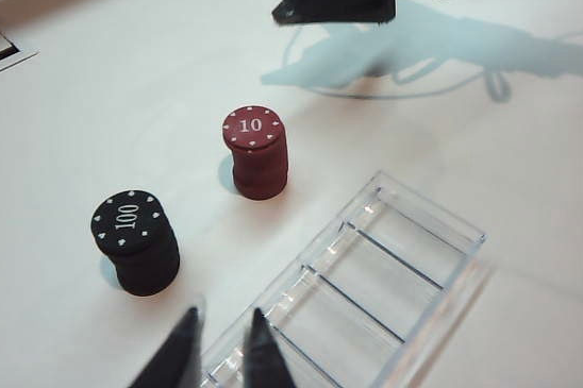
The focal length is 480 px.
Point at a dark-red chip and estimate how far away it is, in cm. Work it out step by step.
Pixel: (252, 123)
Edges: (250, 105), (263, 199)
Apparent size = √((263 − 250)² + (199 − 105)²) = 95 px
Actual size ≈ 6.5 cm
Depth = focal length × actual size ÷ apparent size = 480 × 6.5 ÷ 95 = 32.8 cm
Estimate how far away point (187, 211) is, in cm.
33.3
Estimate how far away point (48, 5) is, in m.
0.522
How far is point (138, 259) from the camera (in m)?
0.263
